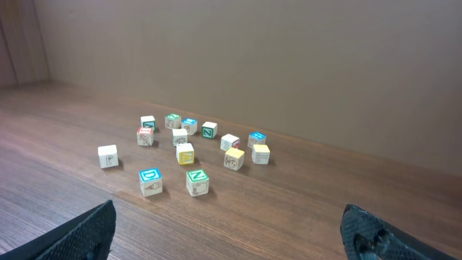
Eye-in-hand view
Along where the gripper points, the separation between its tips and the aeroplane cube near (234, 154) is 322 mm.
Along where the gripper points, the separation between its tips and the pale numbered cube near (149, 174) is 237 mm.
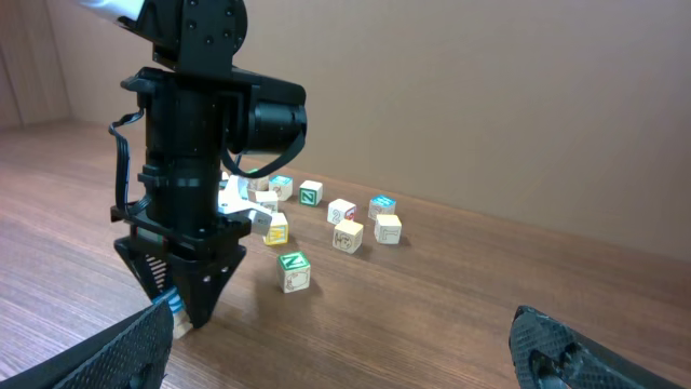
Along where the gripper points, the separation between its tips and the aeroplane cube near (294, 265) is 237 mm.
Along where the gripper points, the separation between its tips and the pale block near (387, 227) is 344 mm.
